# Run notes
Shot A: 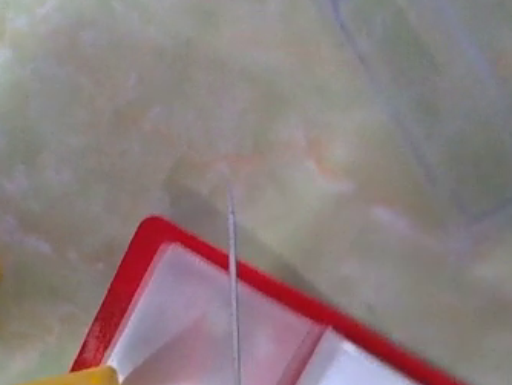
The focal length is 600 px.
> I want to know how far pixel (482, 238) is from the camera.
19.0 centimetres
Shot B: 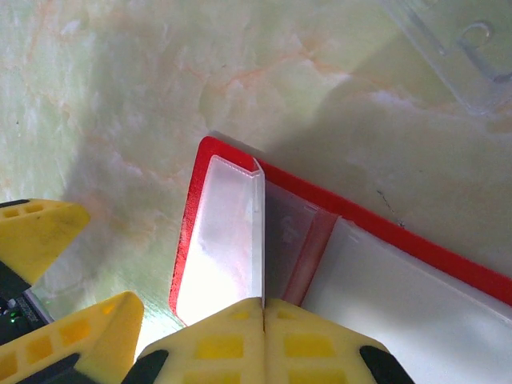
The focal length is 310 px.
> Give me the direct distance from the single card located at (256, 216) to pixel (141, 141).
9.7 centimetres
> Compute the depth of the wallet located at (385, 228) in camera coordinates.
10.5 centimetres
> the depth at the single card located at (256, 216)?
13.3 centimetres
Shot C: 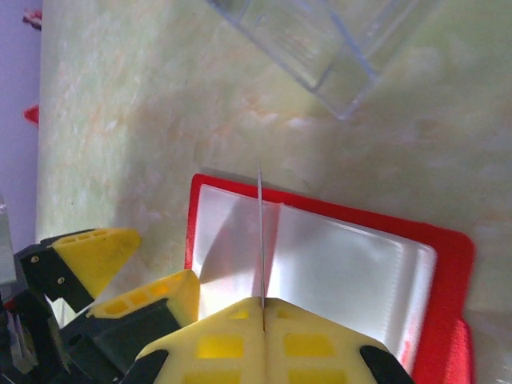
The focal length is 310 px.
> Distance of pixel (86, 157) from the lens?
36.4 centimetres
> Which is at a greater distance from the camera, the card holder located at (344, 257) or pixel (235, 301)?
Pixel (235, 301)
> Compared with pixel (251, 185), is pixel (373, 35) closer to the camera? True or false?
True
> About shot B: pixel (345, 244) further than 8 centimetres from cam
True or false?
True
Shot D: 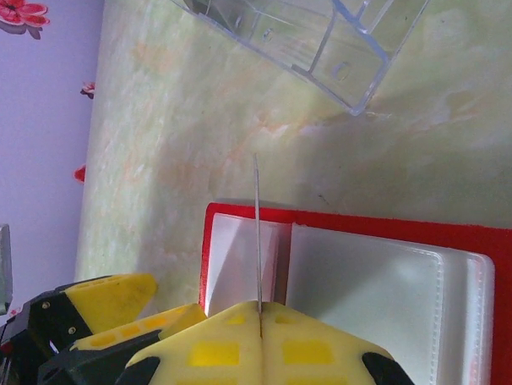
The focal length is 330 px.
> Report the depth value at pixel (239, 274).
16.8 centimetres
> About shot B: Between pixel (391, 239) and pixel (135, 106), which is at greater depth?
Pixel (135, 106)
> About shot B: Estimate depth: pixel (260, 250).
13.3 centimetres
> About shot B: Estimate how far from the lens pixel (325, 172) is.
11.8 centimetres
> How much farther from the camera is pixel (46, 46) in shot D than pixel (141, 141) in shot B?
44.1 centimetres
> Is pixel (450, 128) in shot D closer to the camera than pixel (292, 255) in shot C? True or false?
True
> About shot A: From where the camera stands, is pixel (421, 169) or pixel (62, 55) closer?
Pixel (421, 169)
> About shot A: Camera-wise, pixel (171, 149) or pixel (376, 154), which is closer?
Pixel (376, 154)
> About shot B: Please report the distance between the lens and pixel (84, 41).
21.4 centimetres
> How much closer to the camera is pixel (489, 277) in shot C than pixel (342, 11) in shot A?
11.9 centimetres
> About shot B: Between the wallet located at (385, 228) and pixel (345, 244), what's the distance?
1.5 centimetres
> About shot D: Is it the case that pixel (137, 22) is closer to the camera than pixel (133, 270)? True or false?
False
